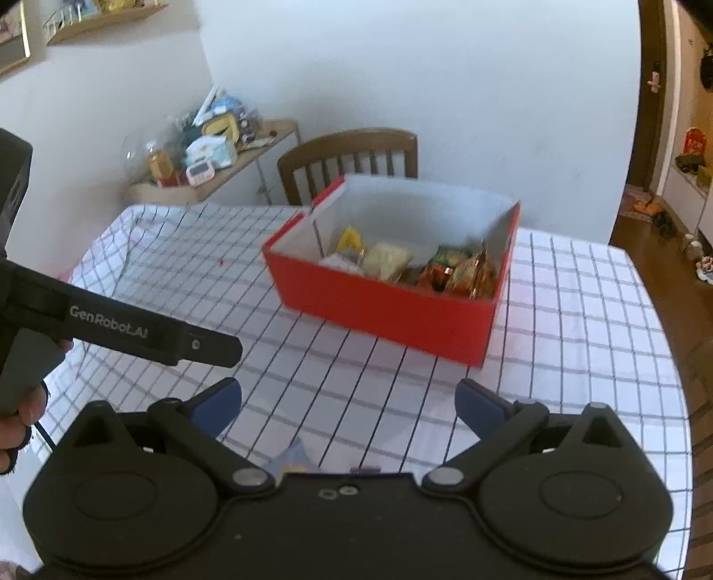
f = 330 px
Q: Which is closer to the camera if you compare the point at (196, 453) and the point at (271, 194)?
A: The point at (196, 453)
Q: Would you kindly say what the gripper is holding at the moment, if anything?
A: Nothing; its jaws are open
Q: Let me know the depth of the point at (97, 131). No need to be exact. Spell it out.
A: Six hundred seventy-two millimetres
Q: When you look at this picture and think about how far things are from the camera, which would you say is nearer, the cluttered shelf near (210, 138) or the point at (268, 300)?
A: The point at (268, 300)
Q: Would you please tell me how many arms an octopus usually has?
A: An octopus usually has eight arms.
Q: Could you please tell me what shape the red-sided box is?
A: Rectangular, with an open top
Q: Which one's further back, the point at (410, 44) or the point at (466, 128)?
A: The point at (466, 128)
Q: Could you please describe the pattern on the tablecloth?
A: The tablecloth is white with a grid of dark crossing lines.
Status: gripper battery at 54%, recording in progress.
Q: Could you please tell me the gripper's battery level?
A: 54%
